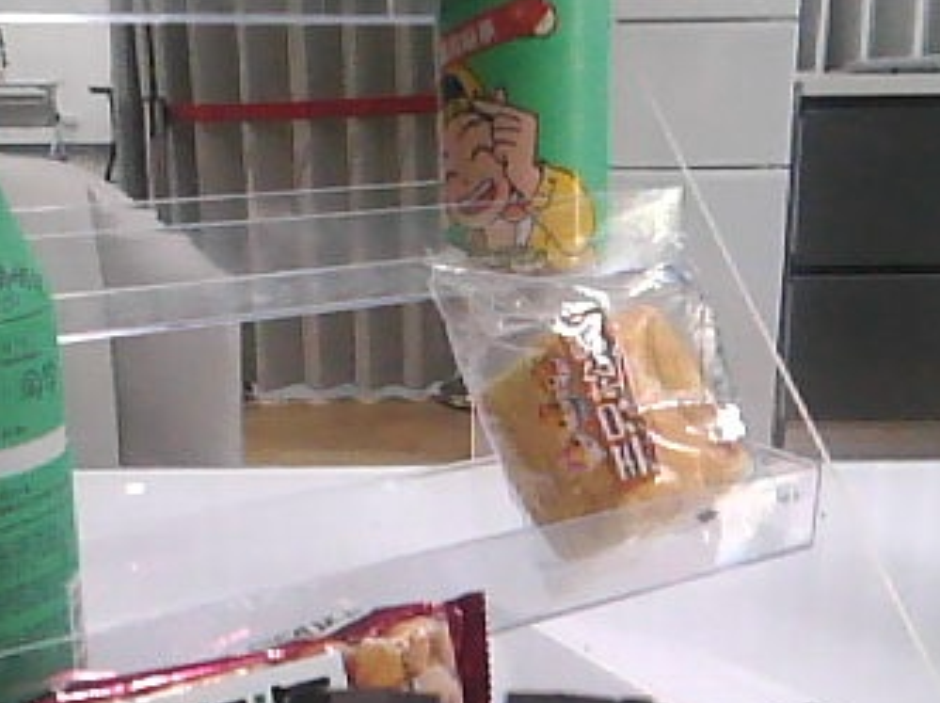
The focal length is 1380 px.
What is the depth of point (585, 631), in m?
0.69
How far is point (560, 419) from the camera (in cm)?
46.0
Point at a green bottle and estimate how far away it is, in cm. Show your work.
Position in the image: (520, 46)
Opposite edges: (436, 62), (611, 62)
Apparent span = 611 - 436 = 175 px
Actual span ≈ 6.4 cm
Distance from the camera = focal length · actual span / apparent span = 1380 · 6.4 / 175 = 50.5 cm
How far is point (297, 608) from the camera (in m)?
0.39
